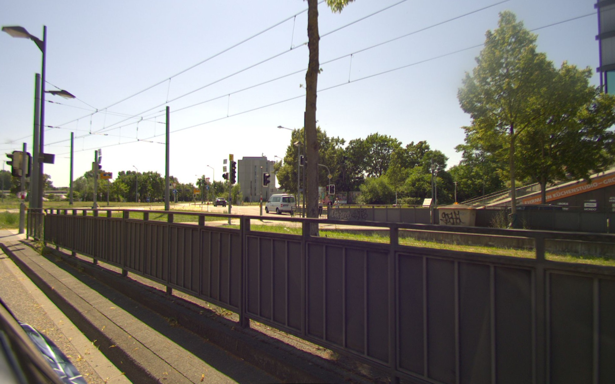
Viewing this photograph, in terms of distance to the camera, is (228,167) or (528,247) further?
(228,167)

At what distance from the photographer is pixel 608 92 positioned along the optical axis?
386 inches

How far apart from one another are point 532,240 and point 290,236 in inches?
304

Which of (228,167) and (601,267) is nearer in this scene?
(601,267)

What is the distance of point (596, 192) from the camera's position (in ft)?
94.5

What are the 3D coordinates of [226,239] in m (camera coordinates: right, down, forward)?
(-2.64, 1.64, 11.10)

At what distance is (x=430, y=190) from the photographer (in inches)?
2446

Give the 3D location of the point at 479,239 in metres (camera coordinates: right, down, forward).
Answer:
(5.52, 1.49, 9.98)

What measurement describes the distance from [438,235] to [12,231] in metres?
16.5

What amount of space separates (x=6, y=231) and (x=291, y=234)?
11.7m

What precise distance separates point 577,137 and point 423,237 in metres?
14.3

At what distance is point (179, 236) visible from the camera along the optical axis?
1160cm

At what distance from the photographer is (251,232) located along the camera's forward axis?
13.2m

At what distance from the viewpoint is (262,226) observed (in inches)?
638

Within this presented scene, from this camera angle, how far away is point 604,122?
10384mm

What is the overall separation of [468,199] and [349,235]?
5817cm

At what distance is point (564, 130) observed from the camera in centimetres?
1749

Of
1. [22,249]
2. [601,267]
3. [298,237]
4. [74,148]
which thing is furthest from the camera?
[74,148]

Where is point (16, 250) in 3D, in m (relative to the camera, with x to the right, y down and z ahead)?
(-6.95, 1.40, 7.77)

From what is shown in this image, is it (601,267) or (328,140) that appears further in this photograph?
(328,140)

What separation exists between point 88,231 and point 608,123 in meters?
14.8

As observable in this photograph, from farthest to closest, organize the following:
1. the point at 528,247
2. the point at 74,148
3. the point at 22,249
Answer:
the point at 74,148, the point at 528,247, the point at 22,249

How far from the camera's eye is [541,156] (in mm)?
21046
